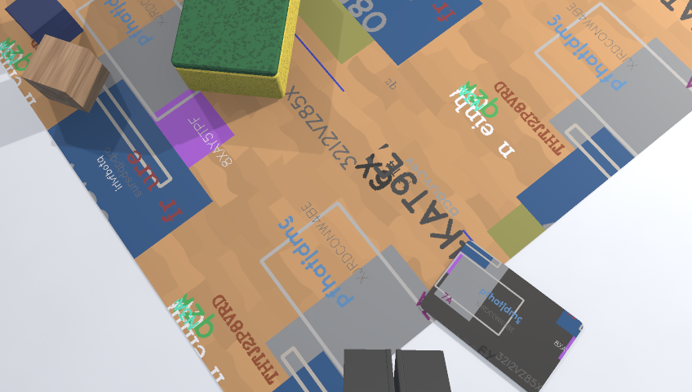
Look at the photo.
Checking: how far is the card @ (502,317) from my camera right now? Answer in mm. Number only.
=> 363
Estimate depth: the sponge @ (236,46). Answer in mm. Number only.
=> 377
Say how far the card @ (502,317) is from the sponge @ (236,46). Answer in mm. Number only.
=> 238
